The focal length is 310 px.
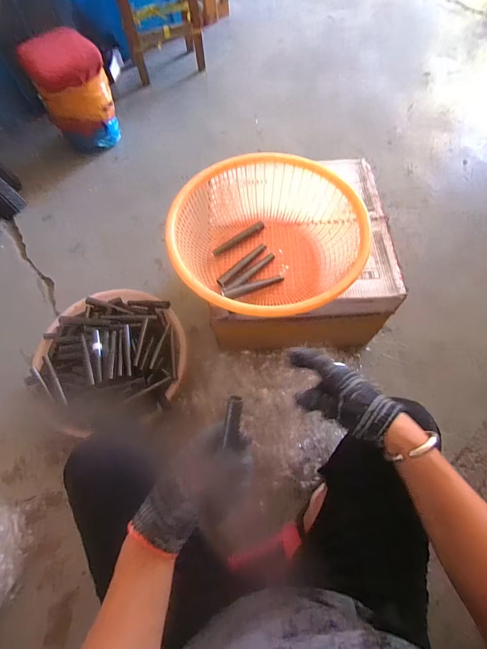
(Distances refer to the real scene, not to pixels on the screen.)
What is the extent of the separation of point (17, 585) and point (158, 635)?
64.9cm

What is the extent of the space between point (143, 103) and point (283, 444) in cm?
159.7

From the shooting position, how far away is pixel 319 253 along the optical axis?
74.7 centimetres

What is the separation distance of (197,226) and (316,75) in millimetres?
1347

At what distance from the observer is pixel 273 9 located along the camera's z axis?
1703 mm

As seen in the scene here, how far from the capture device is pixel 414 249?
1071 millimetres

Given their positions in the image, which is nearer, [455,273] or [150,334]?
[150,334]

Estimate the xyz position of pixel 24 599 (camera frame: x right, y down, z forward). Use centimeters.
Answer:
(-49.6, 62.4, 70.4)

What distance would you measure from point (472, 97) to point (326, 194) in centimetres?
135.3

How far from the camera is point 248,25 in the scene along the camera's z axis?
5.427ft

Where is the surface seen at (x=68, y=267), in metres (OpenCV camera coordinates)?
(-0.620, -0.201, 1.103)

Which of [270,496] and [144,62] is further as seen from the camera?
[144,62]

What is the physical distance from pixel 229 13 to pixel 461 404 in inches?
86.45

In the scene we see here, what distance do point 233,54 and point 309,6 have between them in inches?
21.87

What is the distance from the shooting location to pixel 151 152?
1.341 m

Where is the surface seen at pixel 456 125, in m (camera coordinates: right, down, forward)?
(0.913, -0.855, 1.335)

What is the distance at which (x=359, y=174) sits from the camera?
0.846m

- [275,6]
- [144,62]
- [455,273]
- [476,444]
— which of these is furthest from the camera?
[275,6]

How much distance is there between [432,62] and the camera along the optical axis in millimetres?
1587

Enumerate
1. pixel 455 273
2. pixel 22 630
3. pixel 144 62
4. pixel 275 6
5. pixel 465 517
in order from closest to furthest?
pixel 465 517
pixel 22 630
pixel 455 273
pixel 144 62
pixel 275 6

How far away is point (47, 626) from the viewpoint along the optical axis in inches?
27.35

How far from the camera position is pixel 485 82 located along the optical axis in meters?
1.417

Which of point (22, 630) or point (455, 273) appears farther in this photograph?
point (455, 273)
